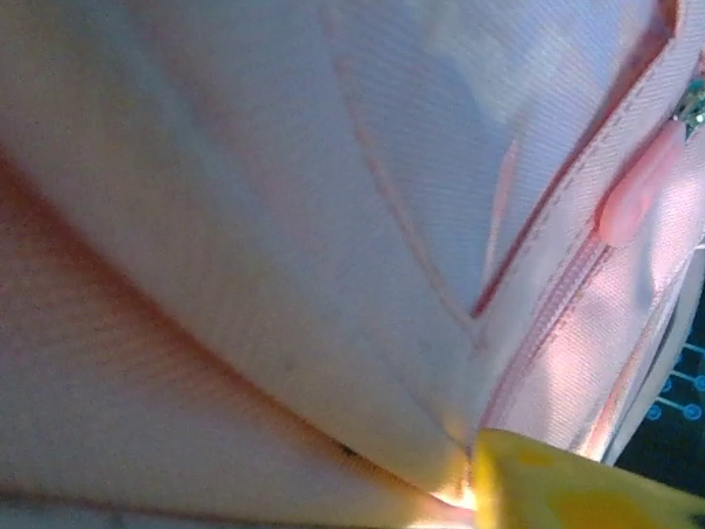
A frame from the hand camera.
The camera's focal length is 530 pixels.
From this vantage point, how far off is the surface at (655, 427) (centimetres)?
Roughly 63.3 cm.

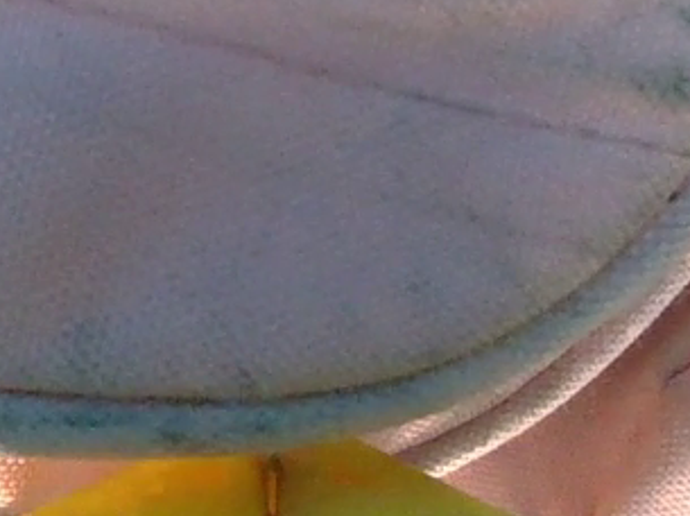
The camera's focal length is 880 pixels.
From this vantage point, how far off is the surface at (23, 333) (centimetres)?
Roughly 6.5 cm.

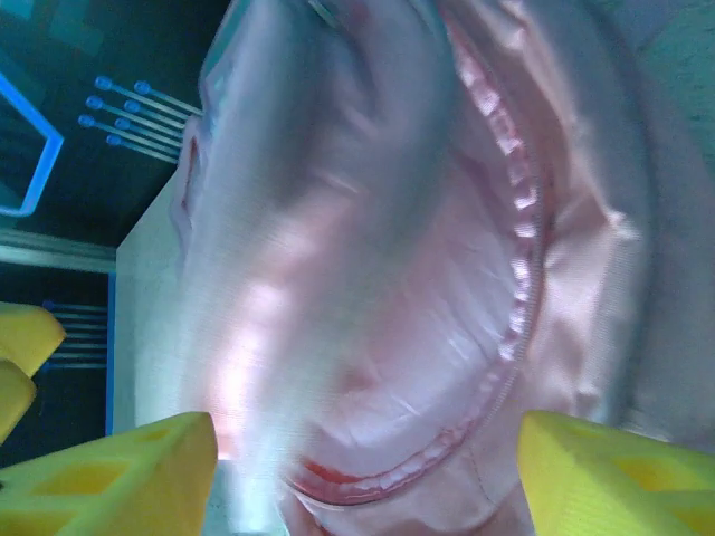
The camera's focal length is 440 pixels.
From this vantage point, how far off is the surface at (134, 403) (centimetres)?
Roughly 64.0 cm.

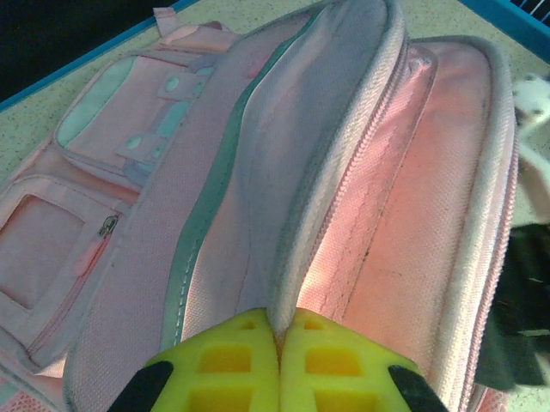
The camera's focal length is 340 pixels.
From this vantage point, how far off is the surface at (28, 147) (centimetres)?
Roughly 35.4 cm.

